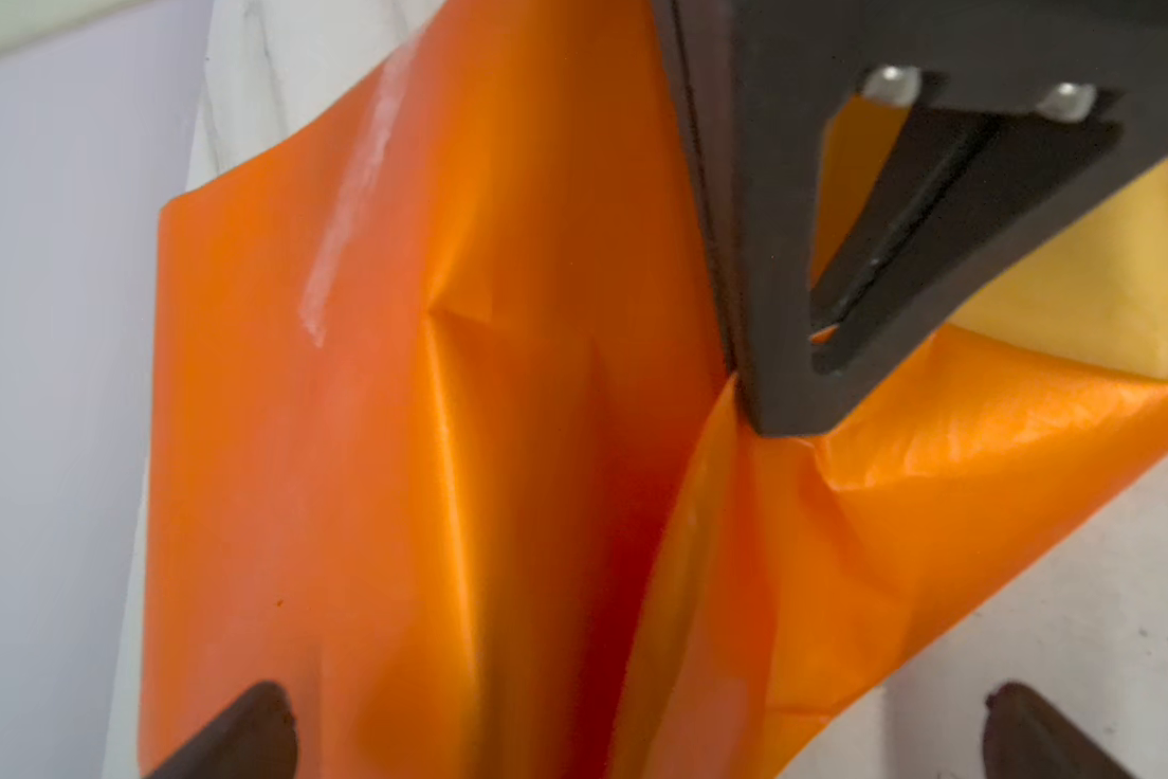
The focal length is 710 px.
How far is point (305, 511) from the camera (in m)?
0.117
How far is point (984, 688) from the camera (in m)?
0.131
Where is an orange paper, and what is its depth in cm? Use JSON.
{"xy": [567, 601], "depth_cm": 9.7}
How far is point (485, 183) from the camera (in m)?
0.106
